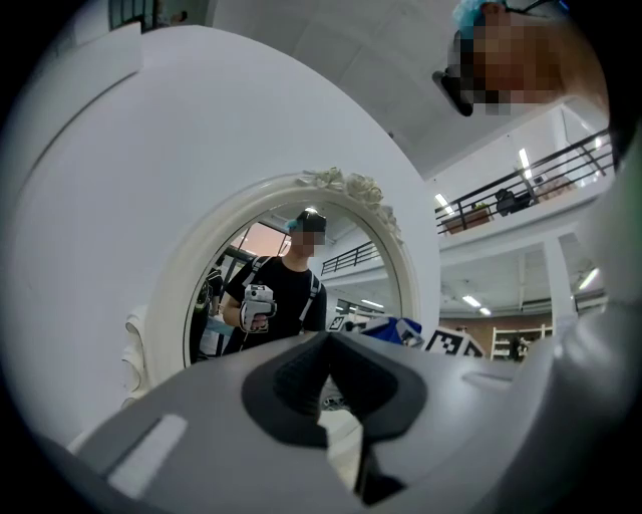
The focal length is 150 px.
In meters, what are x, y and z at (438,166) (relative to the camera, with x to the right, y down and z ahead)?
(2.809, -2.269, 2.904)

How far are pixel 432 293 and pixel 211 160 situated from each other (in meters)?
0.733

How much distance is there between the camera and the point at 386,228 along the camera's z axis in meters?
0.361

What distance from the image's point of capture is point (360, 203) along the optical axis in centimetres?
33.9

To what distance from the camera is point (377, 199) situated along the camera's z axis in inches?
13.36

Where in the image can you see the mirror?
[286,291]

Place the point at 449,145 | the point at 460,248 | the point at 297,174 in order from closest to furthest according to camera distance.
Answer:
1. the point at 297,174
2. the point at 460,248
3. the point at 449,145

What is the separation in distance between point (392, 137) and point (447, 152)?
1.458 meters

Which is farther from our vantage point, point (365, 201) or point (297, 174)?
point (365, 201)

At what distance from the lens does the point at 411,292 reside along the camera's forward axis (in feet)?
1.164

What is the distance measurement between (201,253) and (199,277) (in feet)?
0.137

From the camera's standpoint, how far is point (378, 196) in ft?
1.106

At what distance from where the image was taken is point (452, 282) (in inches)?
123.41

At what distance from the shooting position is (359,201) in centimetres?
33.7

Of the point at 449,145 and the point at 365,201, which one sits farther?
the point at 449,145

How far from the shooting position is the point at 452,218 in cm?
237.2

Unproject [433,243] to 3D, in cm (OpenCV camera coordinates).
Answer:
(48.1, -6.2, 58.9)

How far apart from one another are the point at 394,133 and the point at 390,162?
13.280 ft
